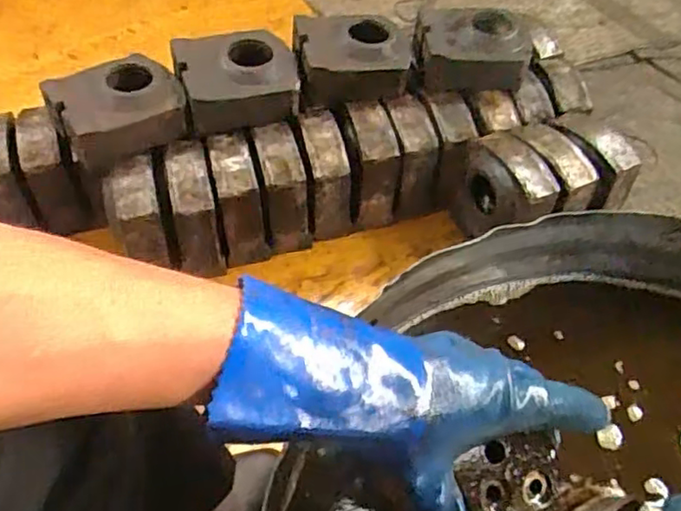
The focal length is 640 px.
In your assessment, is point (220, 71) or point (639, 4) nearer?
point (220, 71)

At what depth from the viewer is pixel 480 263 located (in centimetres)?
58.3

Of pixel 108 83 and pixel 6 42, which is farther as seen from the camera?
pixel 6 42

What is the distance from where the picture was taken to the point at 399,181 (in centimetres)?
104.8

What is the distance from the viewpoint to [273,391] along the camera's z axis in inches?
12.60

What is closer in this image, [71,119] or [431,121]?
[71,119]

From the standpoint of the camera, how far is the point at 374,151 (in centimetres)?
101.6

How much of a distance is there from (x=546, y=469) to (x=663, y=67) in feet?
4.661

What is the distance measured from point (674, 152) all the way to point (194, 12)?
116.5cm

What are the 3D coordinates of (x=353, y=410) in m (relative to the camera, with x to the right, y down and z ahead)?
(0.007, 0.082, 0.334)

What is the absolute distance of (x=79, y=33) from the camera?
1.505 m

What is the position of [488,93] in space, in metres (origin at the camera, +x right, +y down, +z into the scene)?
(0.255, -0.279, 1.099)

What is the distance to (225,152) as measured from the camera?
1002mm

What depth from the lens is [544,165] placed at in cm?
97.6

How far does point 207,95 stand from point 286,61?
0.149 m

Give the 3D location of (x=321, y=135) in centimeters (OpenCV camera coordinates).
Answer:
(-3.0, -19.4, 102.9)

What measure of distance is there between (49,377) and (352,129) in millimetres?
817

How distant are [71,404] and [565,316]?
45.6 centimetres

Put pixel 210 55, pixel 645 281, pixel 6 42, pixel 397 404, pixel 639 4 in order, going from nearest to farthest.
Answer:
pixel 397 404
pixel 645 281
pixel 210 55
pixel 6 42
pixel 639 4

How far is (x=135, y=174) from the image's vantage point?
0.951 metres

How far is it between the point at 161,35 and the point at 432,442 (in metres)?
1.480

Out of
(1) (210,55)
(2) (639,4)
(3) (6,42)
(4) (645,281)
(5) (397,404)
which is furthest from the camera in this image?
(2) (639,4)

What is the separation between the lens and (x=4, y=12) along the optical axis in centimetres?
156.1
